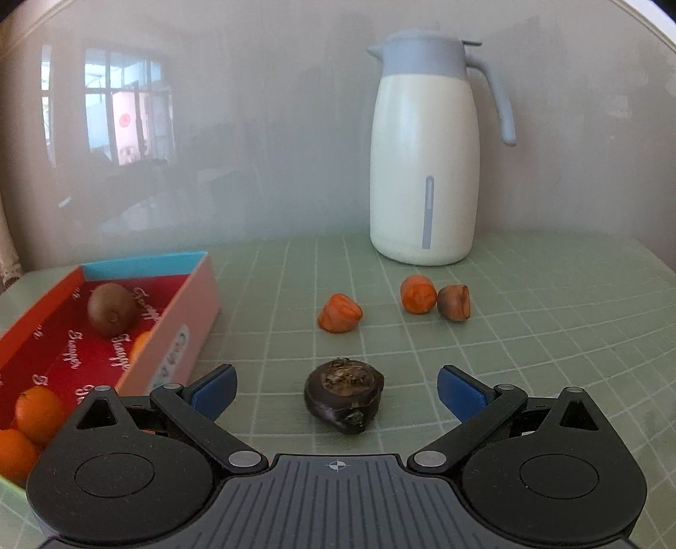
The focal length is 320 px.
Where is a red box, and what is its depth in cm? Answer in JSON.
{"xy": [97, 342], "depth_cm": 22.9}
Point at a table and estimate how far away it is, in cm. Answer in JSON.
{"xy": [549, 338], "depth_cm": 22.1}
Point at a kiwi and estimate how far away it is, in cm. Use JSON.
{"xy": [110, 309], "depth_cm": 22.3}
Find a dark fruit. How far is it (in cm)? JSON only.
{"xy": [344, 395], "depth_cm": 16.0}
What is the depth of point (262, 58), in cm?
32.5
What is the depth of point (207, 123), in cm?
36.5
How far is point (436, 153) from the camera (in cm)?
28.0
